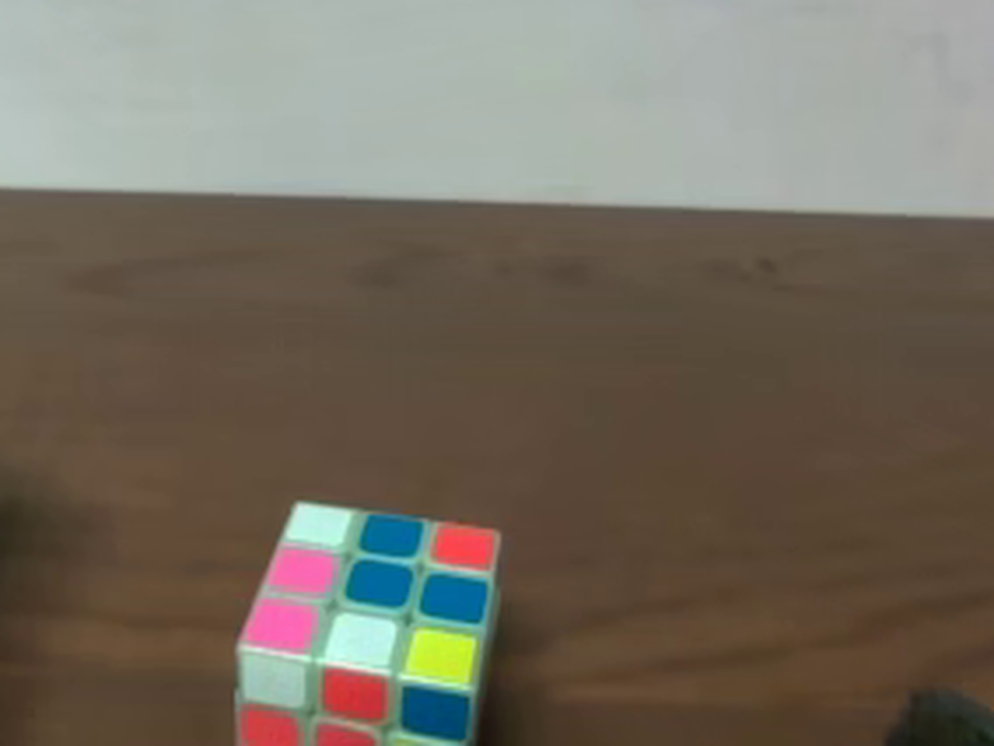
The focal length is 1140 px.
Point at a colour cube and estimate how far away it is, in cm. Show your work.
Pixel: (365, 642)
Endpoints: (238, 650), (480, 687)
Size in pixels = √((480 − 238)² + (687 − 650)²) = 245 px
Actual size ≈ 5.5 cm
Distance from the camera = focal length × actual size / size in pixels = 1140 × 5.5 / 245 = 25.6 cm
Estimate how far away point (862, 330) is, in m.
0.502
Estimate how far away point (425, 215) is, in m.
0.599
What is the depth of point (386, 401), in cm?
44.9
